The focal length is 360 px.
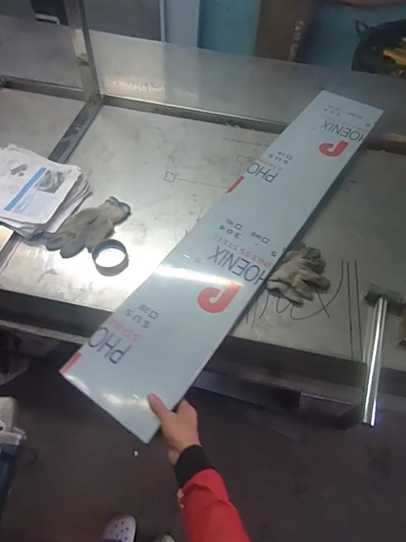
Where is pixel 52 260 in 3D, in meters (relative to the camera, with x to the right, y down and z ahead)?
(-0.349, -0.024, 0.834)

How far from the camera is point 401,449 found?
1341 millimetres

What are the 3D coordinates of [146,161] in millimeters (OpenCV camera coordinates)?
(-164, -320, 1049)

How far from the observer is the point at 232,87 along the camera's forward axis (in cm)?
159.3

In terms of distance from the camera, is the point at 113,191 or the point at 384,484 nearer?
the point at 113,191

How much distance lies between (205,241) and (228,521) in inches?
22.16

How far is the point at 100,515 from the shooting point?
4.160 feet

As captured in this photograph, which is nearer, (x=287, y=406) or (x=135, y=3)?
(x=287, y=406)

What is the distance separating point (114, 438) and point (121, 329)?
0.865m

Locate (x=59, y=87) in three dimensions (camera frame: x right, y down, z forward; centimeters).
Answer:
(-49.5, -63.3, 123.5)

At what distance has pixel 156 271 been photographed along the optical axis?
802 millimetres

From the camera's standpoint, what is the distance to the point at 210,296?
0.770 meters

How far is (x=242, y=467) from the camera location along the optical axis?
54.60 inches

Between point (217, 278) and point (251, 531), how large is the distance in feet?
3.520

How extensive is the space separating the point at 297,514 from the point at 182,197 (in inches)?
47.39

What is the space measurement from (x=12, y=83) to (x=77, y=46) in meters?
0.255

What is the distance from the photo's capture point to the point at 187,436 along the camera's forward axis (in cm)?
57.3

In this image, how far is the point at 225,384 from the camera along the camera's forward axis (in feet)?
4.670

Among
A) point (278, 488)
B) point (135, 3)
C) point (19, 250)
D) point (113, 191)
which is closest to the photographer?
point (19, 250)

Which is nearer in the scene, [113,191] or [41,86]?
[113,191]

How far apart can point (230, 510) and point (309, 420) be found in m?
1.037

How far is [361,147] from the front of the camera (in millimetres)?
1070

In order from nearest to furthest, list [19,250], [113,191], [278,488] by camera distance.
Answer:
1. [19,250]
2. [113,191]
3. [278,488]
